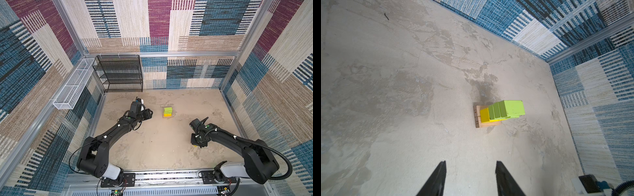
1. Is the wood block tower at pixel (505, 110) out past 0.1 m from the camera?
A. Yes
B. No
A
2. Pick the nearer of the surface at (510, 6) and the surface at (567, 160).
A. the surface at (567, 160)
B. the surface at (510, 6)
B
3. Which of the surface at (557, 80) and the surface at (532, 6) is the camera farther from?
A. the surface at (557, 80)
B. the surface at (532, 6)
A
